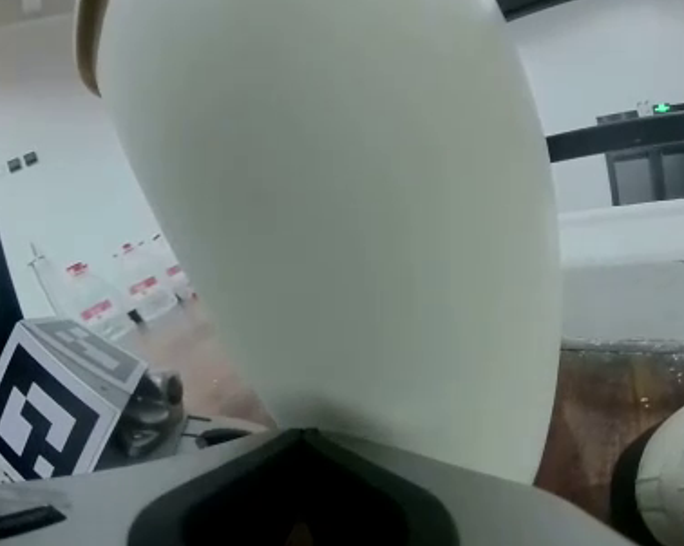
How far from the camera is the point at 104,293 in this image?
4.917 feet

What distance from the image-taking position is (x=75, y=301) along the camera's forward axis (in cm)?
134.9

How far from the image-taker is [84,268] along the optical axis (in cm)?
142.7

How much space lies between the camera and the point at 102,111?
157.6 centimetres

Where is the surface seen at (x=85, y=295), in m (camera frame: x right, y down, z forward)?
(-1.755, 0.134, 1.408)

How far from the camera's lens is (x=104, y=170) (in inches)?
63.27

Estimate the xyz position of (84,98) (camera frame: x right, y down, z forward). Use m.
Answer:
(-2.051, -1.503, 1.462)

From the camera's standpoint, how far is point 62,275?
135.0 centimetres

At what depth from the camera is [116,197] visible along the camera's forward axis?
1671 millimetres

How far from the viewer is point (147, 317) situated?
5.529ft

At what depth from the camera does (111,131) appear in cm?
164.1
